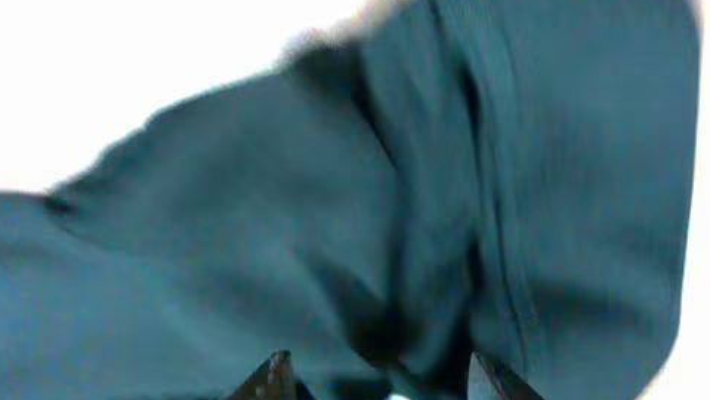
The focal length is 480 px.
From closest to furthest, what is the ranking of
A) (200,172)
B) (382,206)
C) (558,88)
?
(558,88), (382,206), (200,172)

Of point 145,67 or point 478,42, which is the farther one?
point 145,67

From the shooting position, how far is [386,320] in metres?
0.185

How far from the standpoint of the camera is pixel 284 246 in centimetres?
19.6

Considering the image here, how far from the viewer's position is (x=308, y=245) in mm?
192

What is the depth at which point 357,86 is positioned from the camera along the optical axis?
0.173m

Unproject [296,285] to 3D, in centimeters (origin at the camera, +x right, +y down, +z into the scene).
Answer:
(-2.3, 3.4, 19.7)

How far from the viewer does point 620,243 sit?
15.5cm

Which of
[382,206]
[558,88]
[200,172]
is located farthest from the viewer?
[200,172]

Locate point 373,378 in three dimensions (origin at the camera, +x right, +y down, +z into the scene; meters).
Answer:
(0.008, 0.070, 0.188)

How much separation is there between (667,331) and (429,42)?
0.130 meters

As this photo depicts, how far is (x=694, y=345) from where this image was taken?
0.158 metres

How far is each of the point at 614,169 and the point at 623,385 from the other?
0.081 m

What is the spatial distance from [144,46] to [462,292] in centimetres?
16.0

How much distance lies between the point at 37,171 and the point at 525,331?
232mm

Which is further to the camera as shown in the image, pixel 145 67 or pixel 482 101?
pixel 145 67

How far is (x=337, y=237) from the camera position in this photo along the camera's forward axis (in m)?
0.187

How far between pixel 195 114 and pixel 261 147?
0.105 feet

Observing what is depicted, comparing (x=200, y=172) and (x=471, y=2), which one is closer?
(x=471, y=2)

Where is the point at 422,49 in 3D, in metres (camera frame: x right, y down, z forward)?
(0.023, -0.051, 0.161)

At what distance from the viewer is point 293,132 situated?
0.606ft

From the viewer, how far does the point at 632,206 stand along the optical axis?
15.1cm

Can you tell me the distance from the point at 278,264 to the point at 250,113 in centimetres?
6.1
